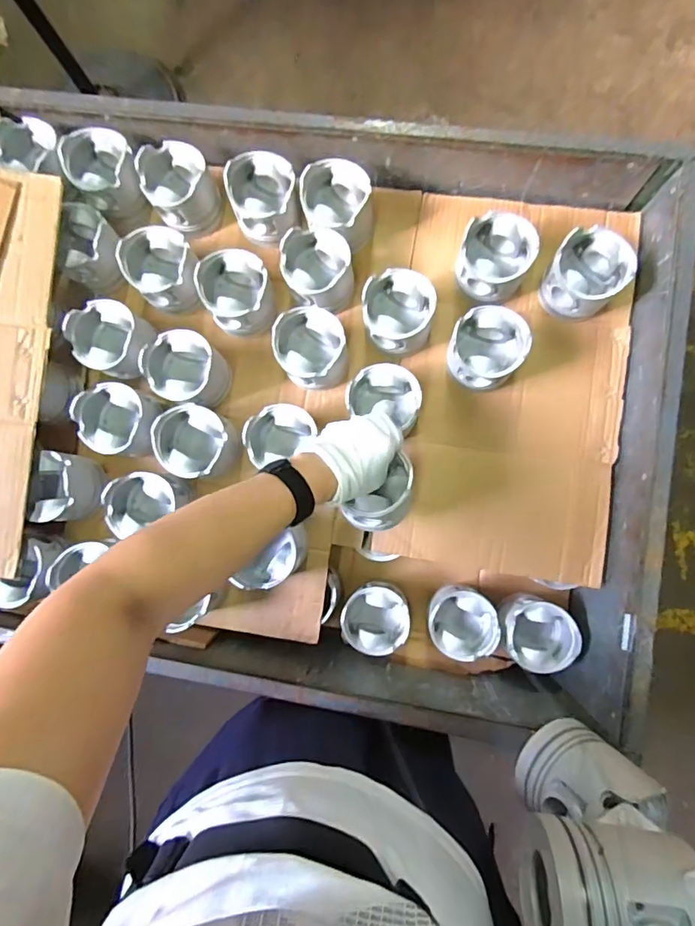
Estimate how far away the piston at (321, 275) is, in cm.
66.8
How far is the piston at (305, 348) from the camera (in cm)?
66.6
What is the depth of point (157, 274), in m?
0.63
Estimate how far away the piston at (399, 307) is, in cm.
65.9
